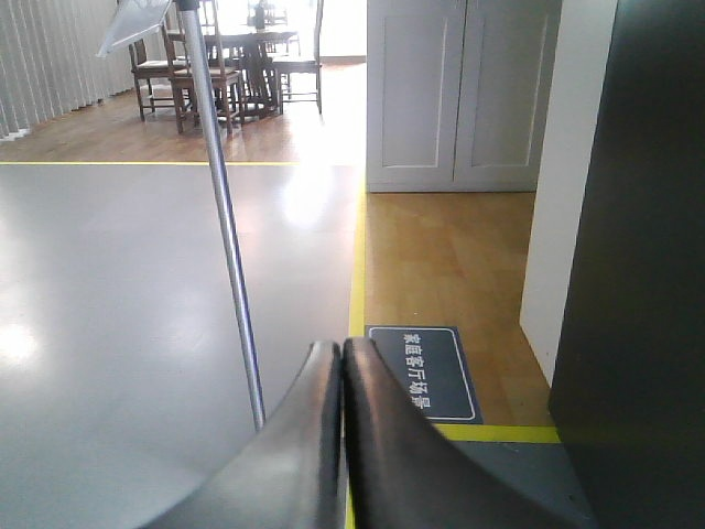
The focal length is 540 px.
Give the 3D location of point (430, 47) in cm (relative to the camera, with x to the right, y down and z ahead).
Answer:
(44.4, -94.9, 267.0)

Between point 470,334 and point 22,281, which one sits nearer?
point 470,334

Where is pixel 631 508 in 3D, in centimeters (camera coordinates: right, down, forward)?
(51.2, 47.1, 95.2)

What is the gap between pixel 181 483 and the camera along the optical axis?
1249mm

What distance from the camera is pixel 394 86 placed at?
2751mm

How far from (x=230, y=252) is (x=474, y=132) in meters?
2.215

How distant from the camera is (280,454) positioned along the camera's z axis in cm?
7.3

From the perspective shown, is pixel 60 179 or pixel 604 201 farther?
pixel 60 179

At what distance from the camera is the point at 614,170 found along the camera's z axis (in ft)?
3.347

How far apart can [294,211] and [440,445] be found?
107.09 inches

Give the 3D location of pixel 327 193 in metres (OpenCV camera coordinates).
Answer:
(-0.067, -0.261, 2.988)

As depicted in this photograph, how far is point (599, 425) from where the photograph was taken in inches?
42.94

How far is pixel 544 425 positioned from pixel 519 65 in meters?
1.911

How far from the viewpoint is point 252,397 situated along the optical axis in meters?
1.025

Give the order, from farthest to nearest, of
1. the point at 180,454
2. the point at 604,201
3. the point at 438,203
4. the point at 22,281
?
1. the point at 438,203
2. the point at 22,281
3. the point at 180,454
4. the point at 604,201

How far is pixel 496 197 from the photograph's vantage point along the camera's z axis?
286.0 cm

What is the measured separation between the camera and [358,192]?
117.46 inches

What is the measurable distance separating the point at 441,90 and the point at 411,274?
1126mm

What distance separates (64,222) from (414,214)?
176.6 cm

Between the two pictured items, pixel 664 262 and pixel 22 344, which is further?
pixel 22 344

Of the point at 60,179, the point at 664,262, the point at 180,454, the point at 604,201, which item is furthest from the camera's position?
the point at 60,179

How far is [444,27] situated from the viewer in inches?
103.54

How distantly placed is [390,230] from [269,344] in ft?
3.203
